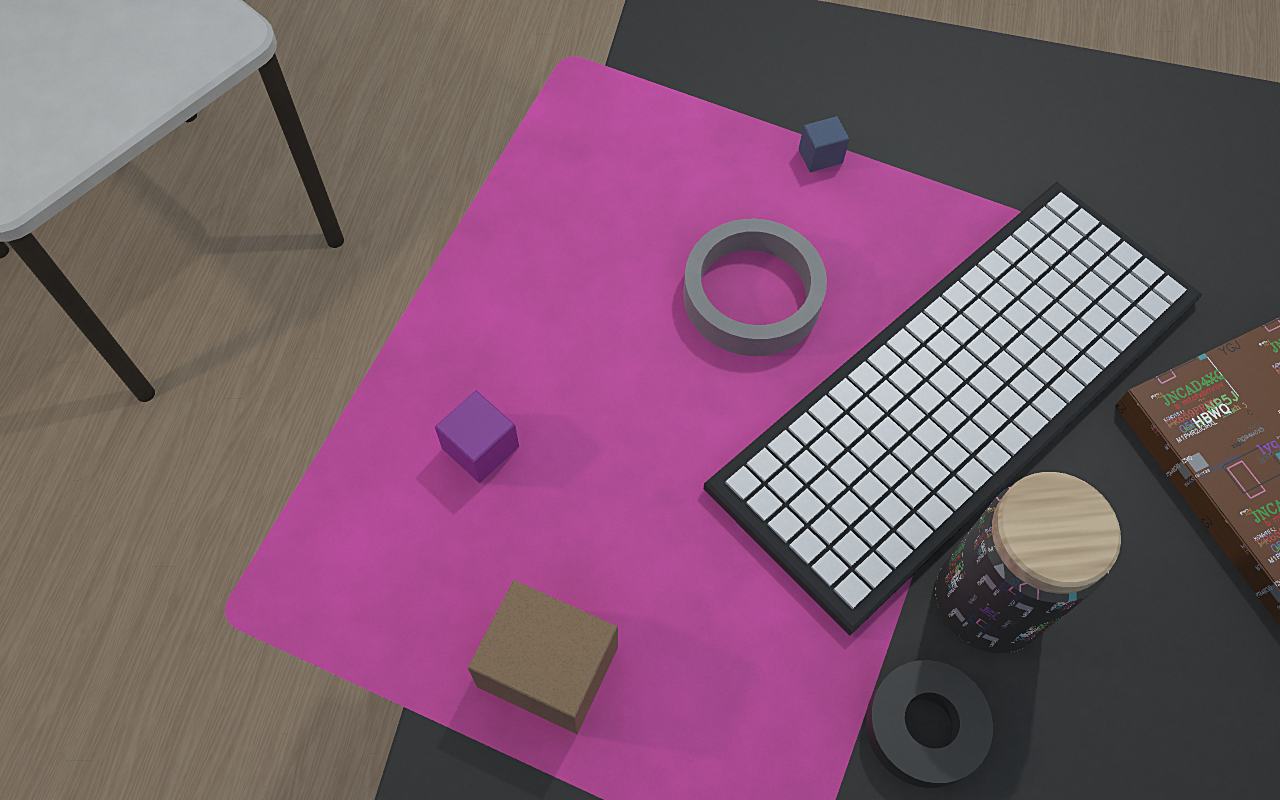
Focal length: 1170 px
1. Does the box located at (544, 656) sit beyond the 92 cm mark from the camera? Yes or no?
No
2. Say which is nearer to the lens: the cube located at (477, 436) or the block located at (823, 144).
The cube
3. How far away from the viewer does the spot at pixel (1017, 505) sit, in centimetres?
61.6 cm
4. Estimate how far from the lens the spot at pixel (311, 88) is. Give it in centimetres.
204.8 cm
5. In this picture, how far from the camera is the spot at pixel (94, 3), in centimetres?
151.7 cm
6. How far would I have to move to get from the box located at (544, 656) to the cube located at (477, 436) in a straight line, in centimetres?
15.1 cm
